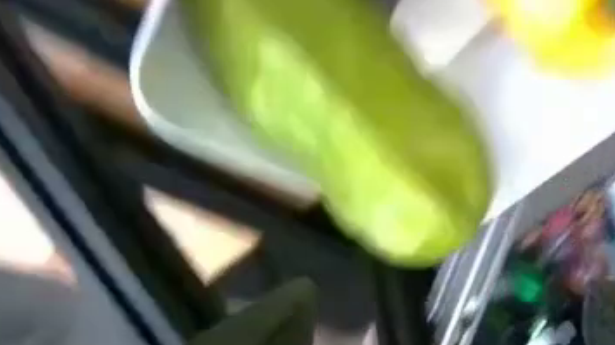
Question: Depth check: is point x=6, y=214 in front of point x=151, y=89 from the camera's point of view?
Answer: No

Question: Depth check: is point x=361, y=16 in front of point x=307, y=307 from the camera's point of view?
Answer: No

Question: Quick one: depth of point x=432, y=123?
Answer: Roughly 0.162m

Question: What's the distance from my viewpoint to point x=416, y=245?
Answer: Roughly 0.161m

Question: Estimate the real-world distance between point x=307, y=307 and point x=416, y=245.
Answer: Roughly 0.072m

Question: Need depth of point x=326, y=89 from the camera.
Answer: Roughly 0.158m

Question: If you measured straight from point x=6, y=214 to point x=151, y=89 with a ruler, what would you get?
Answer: Roughly 0.201m

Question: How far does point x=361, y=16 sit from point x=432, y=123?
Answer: Roughly 0.037m

